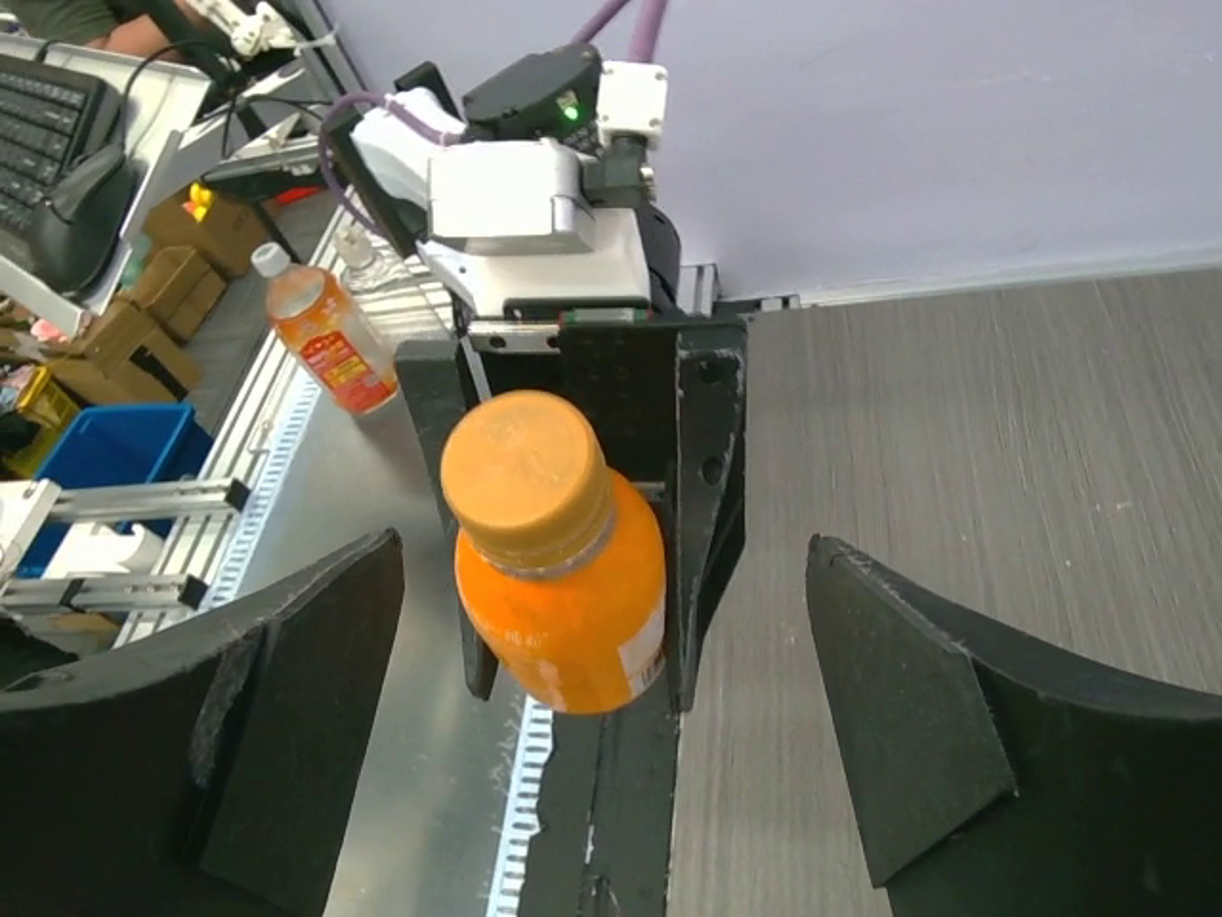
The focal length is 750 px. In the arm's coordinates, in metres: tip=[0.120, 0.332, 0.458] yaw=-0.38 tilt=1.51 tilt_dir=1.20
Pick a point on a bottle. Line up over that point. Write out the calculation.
Bottle: pixel (558, 549)
Going straight down, the gripper lands at: (765, 868)
Error right in the picture ≈ -0.017 m
Error up in the picture ≈ 0.015 m
Picture right, in the arm's axes = (cos(yaw), sin(yaw)) = (cos(-0.38), sin(-0.38)) = (0.929, -0.371)
Picture up, in the arm's axes = (-sin(yaw), cos(yaw)) = (0.371, 0.929)
Move = error right × picture right + error up × picture up = -0.017 × (0.929, -0.371) + 0.015 × (0.371, 0.929) = (-0.010, 0.020) m
Target = tip + move = (0.120, 0.332) + (-0.010, 0.020) = (0.110, 0.352) m
Distance to move = √((-0.010)² + 0.020²) = 0.022 m
Lined up to begin with (within 0.02 m)? 0.022 ≥ 0.02, so no
